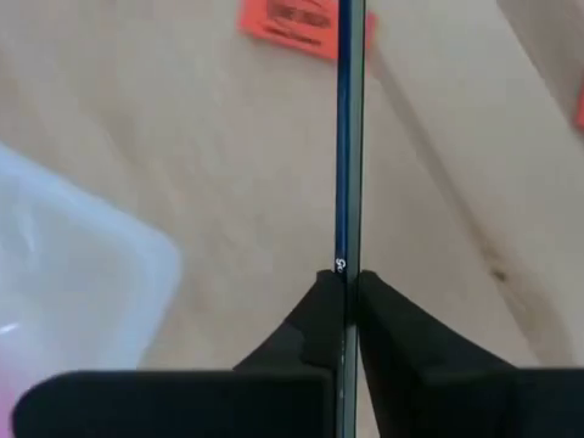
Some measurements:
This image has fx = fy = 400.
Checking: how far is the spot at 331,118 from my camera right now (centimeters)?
15.3 cm

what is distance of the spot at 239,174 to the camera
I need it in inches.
6.5 in

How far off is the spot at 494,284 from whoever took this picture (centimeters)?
13.8 cm

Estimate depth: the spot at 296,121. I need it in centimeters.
15.7 cm

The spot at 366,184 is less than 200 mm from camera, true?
yes

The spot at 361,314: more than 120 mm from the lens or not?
no

